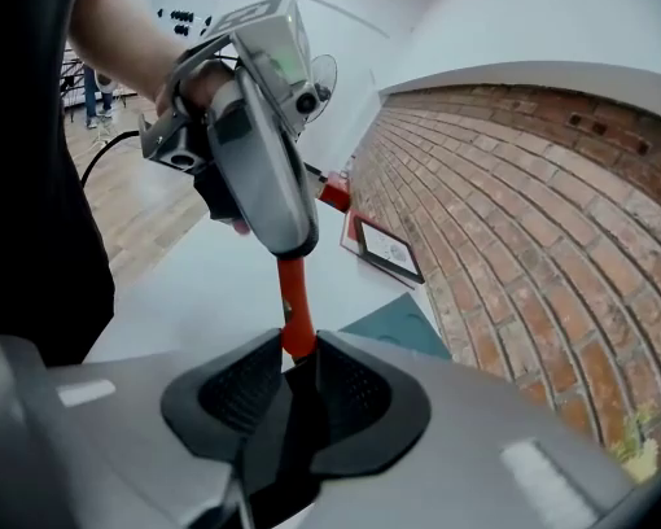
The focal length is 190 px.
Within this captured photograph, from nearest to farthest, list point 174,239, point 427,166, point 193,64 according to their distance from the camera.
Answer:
1. point 193,64
2. point 427,166
3. point 174,239

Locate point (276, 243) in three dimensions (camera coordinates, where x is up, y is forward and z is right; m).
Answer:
(0.008, 0.077, -0.022)

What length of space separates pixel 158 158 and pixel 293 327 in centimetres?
15.1

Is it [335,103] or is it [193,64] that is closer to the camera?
[193,64]

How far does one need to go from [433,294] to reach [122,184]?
190.3cm

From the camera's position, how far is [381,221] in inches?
39.42

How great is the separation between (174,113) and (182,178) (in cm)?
174.2

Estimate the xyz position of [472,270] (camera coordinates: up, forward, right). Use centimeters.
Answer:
(-2.5, 46.7, 36.9)

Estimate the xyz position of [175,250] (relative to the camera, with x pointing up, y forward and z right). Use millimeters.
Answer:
(13, 230, -222)

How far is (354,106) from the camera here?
6.715 ft

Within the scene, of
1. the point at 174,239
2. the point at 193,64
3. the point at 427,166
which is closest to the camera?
the point at 193,64

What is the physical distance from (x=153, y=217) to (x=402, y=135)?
177.9cm

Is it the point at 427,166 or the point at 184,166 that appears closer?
the point at 184,166

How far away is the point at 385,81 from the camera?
1.610 meters

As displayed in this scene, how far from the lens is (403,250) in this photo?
556mm

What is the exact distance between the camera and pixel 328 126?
223.8 centimetres

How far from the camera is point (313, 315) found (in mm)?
314

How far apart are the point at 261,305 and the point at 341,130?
107.90 inches

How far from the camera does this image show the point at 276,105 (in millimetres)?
102

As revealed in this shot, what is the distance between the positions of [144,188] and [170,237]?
0.529 m

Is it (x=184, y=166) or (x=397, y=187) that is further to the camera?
(x=397, y=187)

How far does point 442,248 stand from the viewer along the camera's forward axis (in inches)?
23.05

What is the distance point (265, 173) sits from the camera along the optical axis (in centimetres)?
7.0
